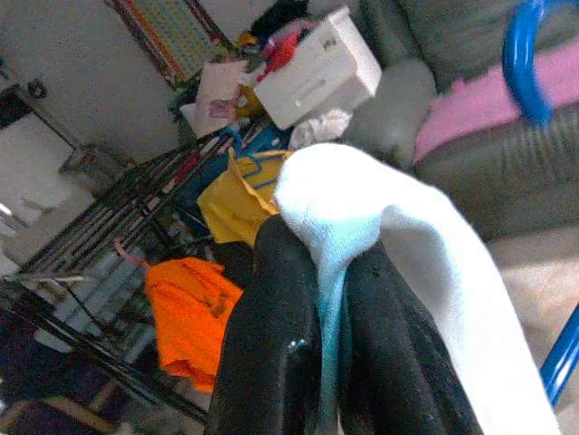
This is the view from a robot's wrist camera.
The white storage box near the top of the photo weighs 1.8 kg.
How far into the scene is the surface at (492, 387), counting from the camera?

Approximately 9.2 cm.

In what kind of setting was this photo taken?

A cluttered room in a home

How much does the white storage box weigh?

1.8 kg

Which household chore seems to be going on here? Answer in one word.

Laundry

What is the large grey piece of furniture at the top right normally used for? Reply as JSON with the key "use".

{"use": "sitting"}

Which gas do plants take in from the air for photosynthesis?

Carbon dioxide

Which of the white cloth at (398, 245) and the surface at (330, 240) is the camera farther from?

The white cloth at (398, 245).

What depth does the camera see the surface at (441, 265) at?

Approximately 8.8 cm.

